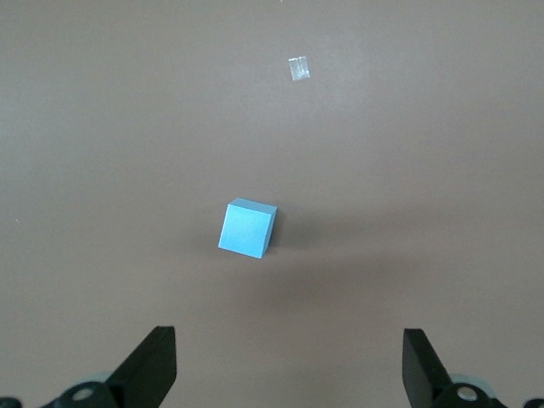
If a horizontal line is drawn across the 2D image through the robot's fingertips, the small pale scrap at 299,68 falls above it.
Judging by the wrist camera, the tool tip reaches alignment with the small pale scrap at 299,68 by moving up.
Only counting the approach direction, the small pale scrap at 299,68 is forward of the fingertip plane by 0.38 metres.
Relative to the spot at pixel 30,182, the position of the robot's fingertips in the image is lower.
